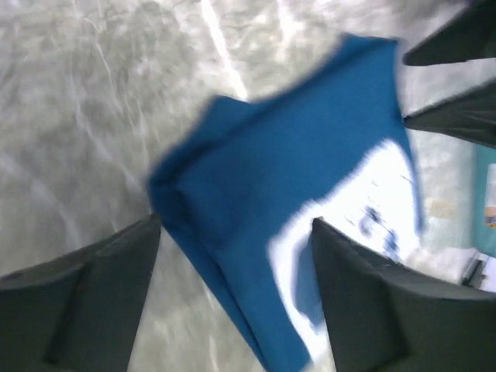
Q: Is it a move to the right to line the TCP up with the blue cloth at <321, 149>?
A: yes
